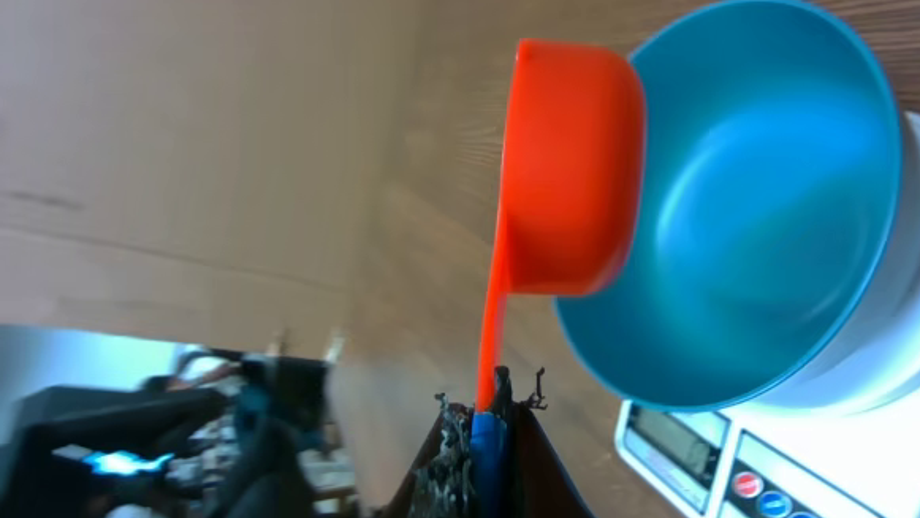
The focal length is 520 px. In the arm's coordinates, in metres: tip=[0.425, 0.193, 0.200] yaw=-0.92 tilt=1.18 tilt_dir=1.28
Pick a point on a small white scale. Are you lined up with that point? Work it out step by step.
Small white scale: pixel (828, 458)
Spot straight below the gripper: (909, 453)
Offset right in the image ≈ -0.030 m
Offset up in the image ≈ -0.001 m
Image right, in the arm's axes = (cos(yaw), sin(yaw)) = (cos(-0.92), sin(-0.92)) = (0.606, -0.796)
Image up, in the arm's axes = (-sin(yaw), cos(yaw)) = (0.796, 0.606)
Move = offset right × image right + offset up × image up = -0.030 × (0.606, -0.796) + (-0.001) × (0.796, 0.606) = (-0.019, 0.023) m
New position = tip + move = (0.425, 0.193) + (-0.019, 0.023) = (0.406, 0.216) m
Distance to move = √((-0.019)² + 0.023²) = 0.030 m
Lined up (within 0.02 m)? 0.030 ≥ 0.02, so no
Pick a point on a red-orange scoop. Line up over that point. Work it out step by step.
Red-orange scoop: pixel (572, 173)
Spot straight below the gripper: (909, 453)
Offset right in the image ≈ 0.018 m (measured parallel to the ground, though from here the point appears left of the landing spot)
Offset up in the image ≈ 0.048 m
Image right, in the arm's axes = (cos(yaw), sin(yaw)) = (cos(-0.92), sin(-0.92)) = (0.606, -0.796)
Image up, in the arm's axes = (-sin(yaw), cos(yaw)) = (0.796, 0.606)
Move = offset right × image right + offset up × image up = 0.018 × (0.606, -0.796) + 0.048 × (0.796, 0.606) = (0.049, 0.015) m
New position = tip + move = (0.425, 0.193) + (0.049, 0.015) = (0.474, 0.208) m
Distance to move = √(0.049² + 0.015²) = 0.051 m
Lined up before the move (within 0.02 m)? 0.051 ≥ 0.02, so no
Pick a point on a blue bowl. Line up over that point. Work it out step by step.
Blue bowl: pixel (771, 170)
Spot straight below the gripper: (909, 453)
Offset right in the image ≈ -0.015 m
Offset up in the image ≈ 0.125 m
Image right, in the arm's axes = (cos(yaw), sin(yaw)) = (cos(-0.92), sin(-0.92)) = (0.606, -0.796)
Image up, in the arm's axes = (-sin(yaw), cos(yaw)) = (0.796, 0.606)
Move = offset right × image right + offset up × image up = -0.015 × (0.606, -0.796) + 0.125 × (0.796, 0.606) = (0.090, 0.088) m
New position = tip + move = (0.425, 0.193) + (0.090, 0.088) = (0.515, 0.281) m
Distance to move = √(0.090² + 0.088²) = 0.126 m
Lined up before the move (within 0.02 m)? 0.126 ≥ 0.02, so no
